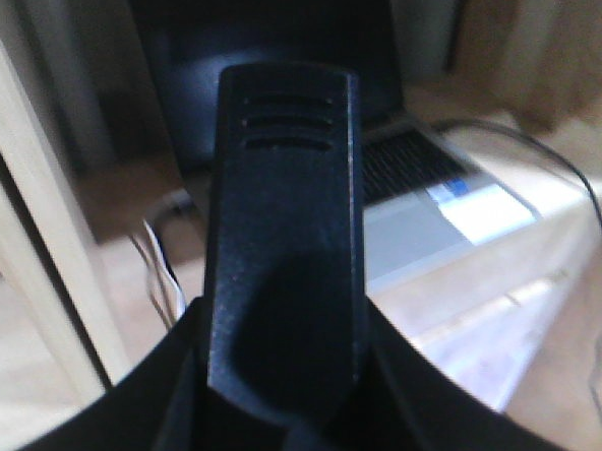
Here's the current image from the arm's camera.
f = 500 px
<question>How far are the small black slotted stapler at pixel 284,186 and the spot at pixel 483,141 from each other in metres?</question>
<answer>0.58</answer>
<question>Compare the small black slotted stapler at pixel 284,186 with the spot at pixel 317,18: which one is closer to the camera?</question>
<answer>small black slotted stapler at pixel 284,186</answer>
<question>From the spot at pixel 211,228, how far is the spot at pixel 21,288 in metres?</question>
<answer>0.23</answer>
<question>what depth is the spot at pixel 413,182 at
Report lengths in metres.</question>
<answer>0.55</answer>
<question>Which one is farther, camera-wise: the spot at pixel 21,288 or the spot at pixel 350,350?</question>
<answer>spot at pixel 21,288</answer>
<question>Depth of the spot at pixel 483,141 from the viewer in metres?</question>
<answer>0.63</answer>
